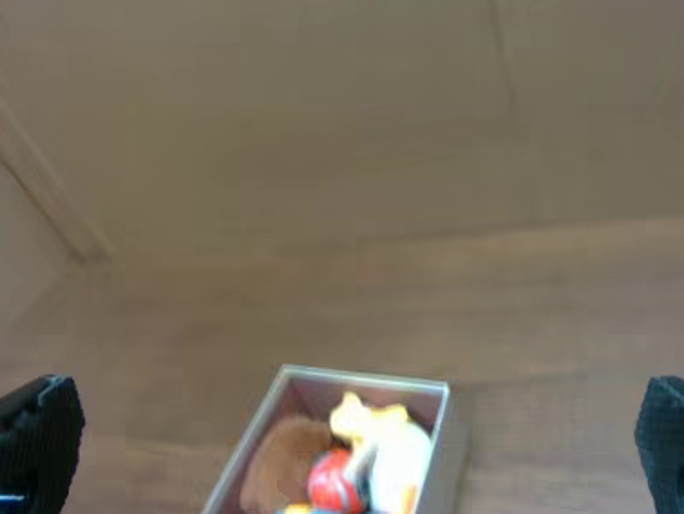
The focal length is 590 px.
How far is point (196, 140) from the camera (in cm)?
91.9
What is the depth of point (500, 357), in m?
0.674
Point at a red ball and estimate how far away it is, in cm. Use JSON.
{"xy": [333, 494], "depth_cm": 52.8}
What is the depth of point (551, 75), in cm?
70.4
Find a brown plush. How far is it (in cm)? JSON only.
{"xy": [297, 438], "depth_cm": 57.8}
